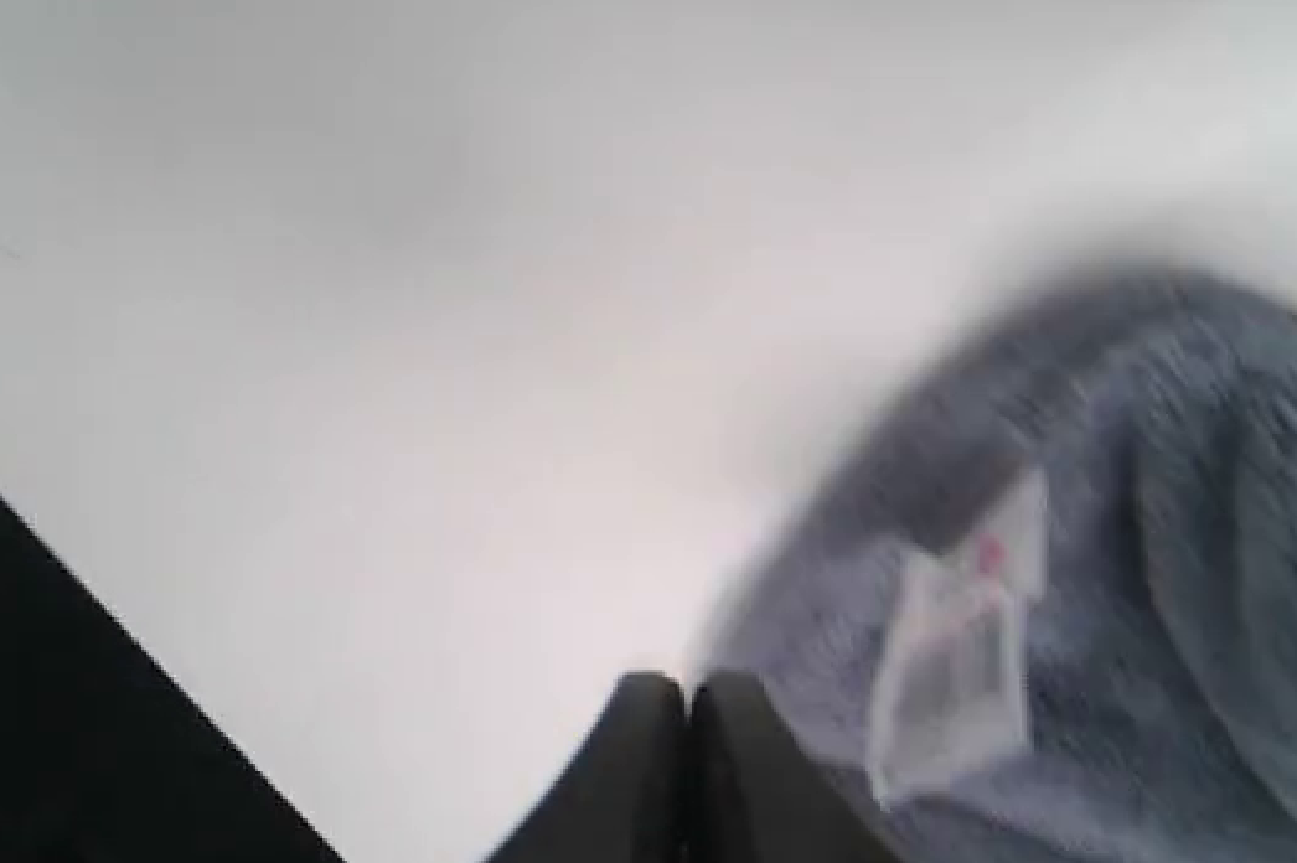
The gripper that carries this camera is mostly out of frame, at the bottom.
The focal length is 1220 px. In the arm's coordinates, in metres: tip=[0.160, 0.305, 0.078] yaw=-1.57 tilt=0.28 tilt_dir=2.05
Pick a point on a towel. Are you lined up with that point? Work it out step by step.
Towel: pixel (1231, 799)
Going straight down, the gripper lands at: (810, 452)
Gap right in the image ≈ 0.068 m
Gap up in the image ≈ -0.037 m
Image right, in the arm's axes = (cos(yaw), sin(yaw)) = (cos(-1.57), sin(-1.57)) = (0.001, -1.000)
Image up, in the arm's axes = (-sin(yaw), cos(yaw)) = (1.000, 0.001)
Move = gap right × image right + gap up × image up = 0.068 × (0.001, -1.000) + (-0.037) × (1.000, 0.001) = (-0.037, -0.068) m
New position = tip + move = (0.160, 0.305) + (-0.037, -0.068) = (0.123, 0.237) m
Length of the move = √((-0.037)² + (-0.068)²) = 0.077 m
Lined up (within 0.02 m)? 0.077 ≥ 0.02, so no
